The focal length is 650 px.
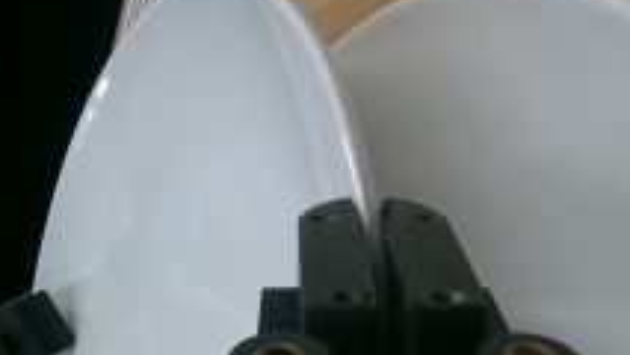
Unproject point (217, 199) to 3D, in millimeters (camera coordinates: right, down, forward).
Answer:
(-29, 7, 189)

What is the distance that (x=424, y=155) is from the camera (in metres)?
0.164

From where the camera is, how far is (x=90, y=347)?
22.9 cm

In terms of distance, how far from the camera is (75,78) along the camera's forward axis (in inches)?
45.53

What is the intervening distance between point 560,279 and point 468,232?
2.7cm

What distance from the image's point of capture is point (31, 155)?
113.5 centimetres

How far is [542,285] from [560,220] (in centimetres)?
1.4

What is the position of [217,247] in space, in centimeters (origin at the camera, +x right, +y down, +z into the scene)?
(-2.9, 2.1, 18.9)

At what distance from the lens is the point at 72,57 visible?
3.757ft

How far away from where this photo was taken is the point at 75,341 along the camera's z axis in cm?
23.4

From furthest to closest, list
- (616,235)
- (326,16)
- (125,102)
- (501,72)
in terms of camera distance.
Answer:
(326,16) → (125,102) → (501,72) → (616,235)

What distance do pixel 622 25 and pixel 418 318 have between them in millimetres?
69

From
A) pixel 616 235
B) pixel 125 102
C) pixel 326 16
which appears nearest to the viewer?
pixel 616 235

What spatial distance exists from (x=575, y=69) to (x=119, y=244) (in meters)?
0.167

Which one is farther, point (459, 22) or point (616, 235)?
point (459, 22)

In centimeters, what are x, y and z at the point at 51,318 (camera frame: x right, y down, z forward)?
(-9.7, 5.2, 23.3)

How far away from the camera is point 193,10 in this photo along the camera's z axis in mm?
185

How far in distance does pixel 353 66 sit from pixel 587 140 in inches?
3.04

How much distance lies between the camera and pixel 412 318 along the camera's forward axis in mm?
74

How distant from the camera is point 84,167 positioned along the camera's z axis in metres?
0.237

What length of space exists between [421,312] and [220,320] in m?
0.120

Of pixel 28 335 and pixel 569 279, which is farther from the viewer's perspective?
pixel 28 335

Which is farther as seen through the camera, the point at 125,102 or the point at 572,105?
the point at 125,102
